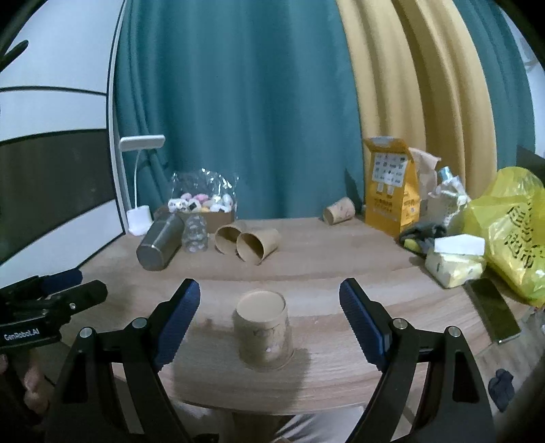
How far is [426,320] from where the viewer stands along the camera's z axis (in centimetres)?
22.8

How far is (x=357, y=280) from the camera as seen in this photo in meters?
0.357

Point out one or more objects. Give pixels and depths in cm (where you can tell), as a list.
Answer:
- phone (492, 314)
- brown paper cup (264, 332): 18.8 cm
- metal tumbler (160, 245): 40.6 cm
- wooden table (341, 259): 43.6 cm
- yellow packet (392, 184): 47.1 cm
- white lamp (140, 218): 62.4 cm

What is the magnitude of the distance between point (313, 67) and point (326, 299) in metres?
0.640

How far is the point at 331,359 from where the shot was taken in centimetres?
21.1

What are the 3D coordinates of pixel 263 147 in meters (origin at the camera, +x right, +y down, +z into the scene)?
(-0.022, -0.241, 0.646)

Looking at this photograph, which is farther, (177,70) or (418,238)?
(177,70)

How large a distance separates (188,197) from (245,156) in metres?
0.224

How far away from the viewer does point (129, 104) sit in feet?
1.646

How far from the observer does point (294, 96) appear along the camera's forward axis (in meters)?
0.552

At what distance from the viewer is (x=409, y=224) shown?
46.8 centimetres

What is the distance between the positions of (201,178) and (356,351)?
0.608 meters

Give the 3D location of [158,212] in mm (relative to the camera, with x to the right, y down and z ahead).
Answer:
(-360, -33, 616)

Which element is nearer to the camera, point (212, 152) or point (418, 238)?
point (418, 238)

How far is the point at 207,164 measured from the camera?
0.645 meters

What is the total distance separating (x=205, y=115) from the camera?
22.90 inches

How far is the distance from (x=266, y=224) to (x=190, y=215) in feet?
0.777

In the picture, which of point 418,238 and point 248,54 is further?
point 248,54
